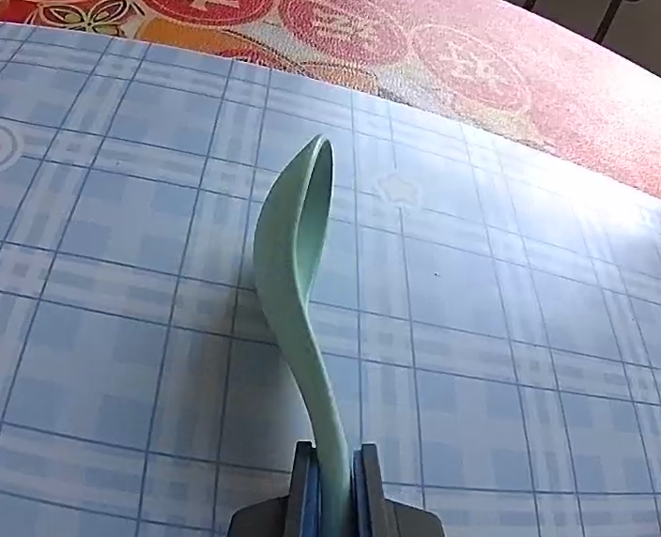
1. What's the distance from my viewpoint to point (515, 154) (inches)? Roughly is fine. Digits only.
10
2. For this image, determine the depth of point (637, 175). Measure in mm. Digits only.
289
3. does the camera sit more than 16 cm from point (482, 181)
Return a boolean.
true
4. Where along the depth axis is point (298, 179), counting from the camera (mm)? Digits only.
141
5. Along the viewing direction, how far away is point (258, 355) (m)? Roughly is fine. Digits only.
0.14
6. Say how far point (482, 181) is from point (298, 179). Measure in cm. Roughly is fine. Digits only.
11
